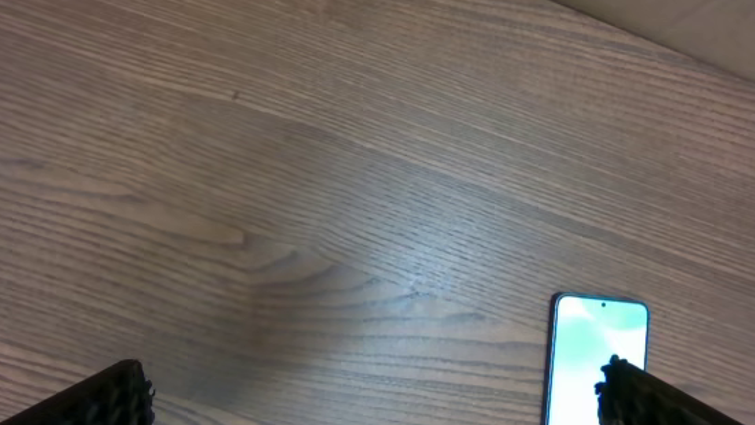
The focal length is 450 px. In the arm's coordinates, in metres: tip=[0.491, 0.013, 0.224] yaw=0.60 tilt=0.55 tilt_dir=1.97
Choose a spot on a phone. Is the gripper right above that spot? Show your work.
Phone: pixel (599, 325)
Where the gripper would land: (323, 302)
Error right in the image ~ 0.206 m
Error up in the image ~ -0.017 m
Image right, in the arm's axes = (cos(yaw), sin(yaw)) = (cos(0.60), sin(0.60)) = (0.825, 0.565)
Image up, in the arm's axes = (-sin(yaw), cos(yaw)) = (-0.565, 0.825)
Move = error right * image right + error up * image up = 0.206 * (0.825, 0.565) + (-0.017) * (-0.565, 0.825) = (0.180, 0.102) m
Target = tip + move = (0.491, 0.013) + (0.180, 0.102) = (0.671, 0.115) m
Length of the move = sqrt(0.180**2 + 0.102**2) = 0.207 m
Lined up (within 0.02 m)? 0.207 >= 0.02, so no
